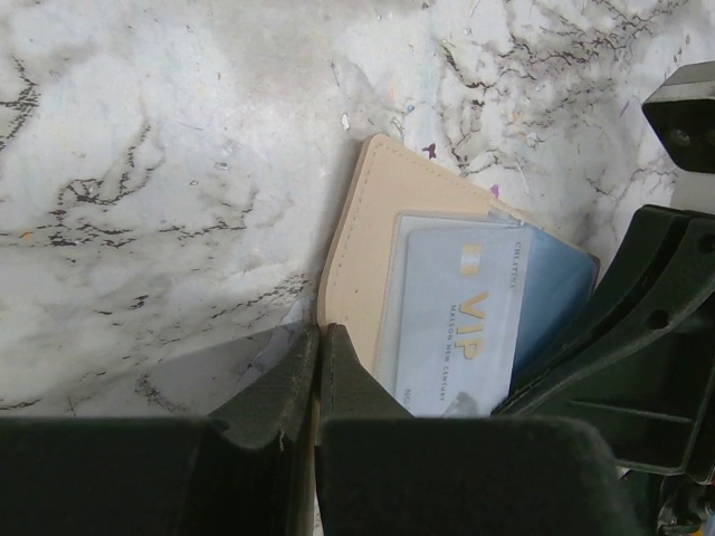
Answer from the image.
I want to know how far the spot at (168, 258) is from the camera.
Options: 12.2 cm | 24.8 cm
12.2 cm
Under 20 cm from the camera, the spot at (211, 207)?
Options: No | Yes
Yes
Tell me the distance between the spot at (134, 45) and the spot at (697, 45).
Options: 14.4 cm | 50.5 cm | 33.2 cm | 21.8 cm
33.2 cm
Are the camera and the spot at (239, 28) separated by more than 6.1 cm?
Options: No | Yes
Yes
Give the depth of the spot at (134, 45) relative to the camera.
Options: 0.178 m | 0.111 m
0.111 m
